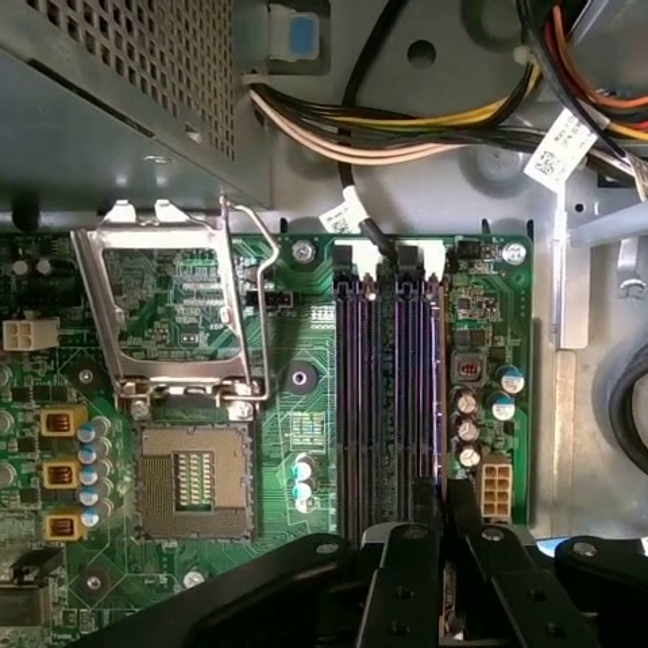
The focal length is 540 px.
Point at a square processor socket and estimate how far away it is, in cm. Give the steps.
Location: (193, 466)
Edges: (138, 481), (251, 481)
Size in the image = 251 - 138 = 113 px
True size ~ 4.0 cm
Distance from the camera = focal length * true size / size in the image = 540 * 4.0 / 113 = 19.1 cm
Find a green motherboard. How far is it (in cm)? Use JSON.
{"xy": [97, 525], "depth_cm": 19.0}
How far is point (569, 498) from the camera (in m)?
0.205
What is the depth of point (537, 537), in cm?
20.2
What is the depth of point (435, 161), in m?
0.191
